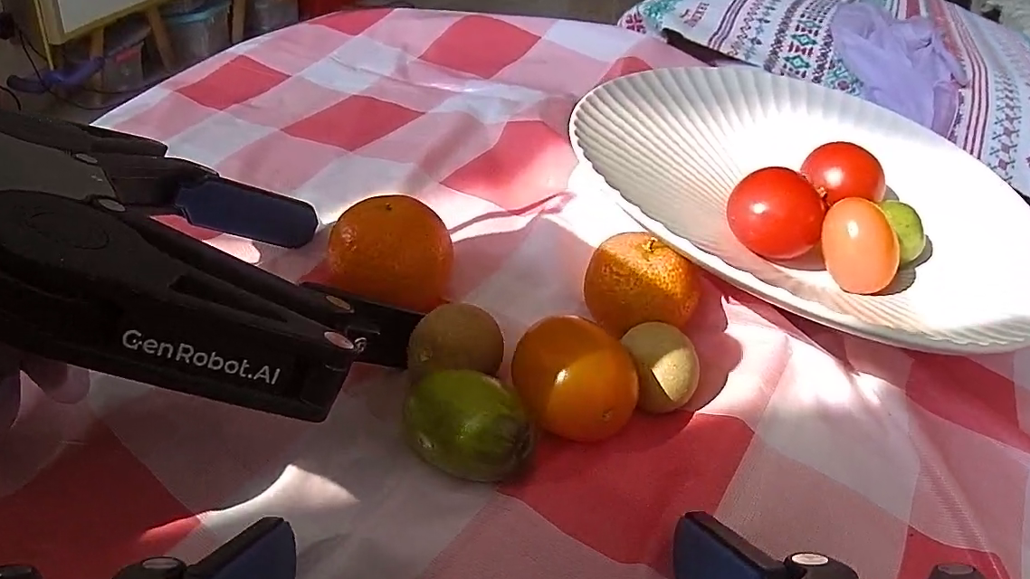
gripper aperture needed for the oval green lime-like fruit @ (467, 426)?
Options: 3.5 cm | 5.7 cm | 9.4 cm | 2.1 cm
3.5 cm
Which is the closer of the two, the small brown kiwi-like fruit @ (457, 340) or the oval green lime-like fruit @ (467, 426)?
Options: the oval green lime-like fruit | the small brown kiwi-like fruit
the oval green lime-like fruit
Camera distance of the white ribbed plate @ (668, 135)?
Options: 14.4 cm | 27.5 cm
27.5 cm
